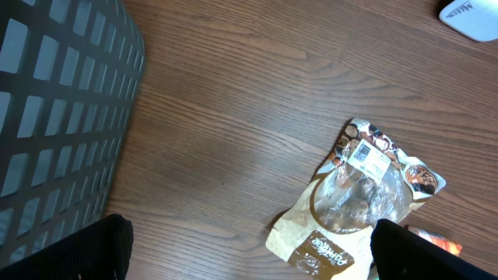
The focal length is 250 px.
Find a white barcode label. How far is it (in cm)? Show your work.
Location: (369, 160)
Edge pixels: (355, 150), (385, 172)
Size in pixels = sqrt((385 - 355)^2 + (172 - 150)^2) = 37 px
Actual size ≈ 4.9 cm
Depth = focal length * actual size / size in pixels = 250 * 4.9 / 37 = 33.1 cm
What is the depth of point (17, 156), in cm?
15.4
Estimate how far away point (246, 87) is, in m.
0.364
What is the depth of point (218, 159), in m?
0.368
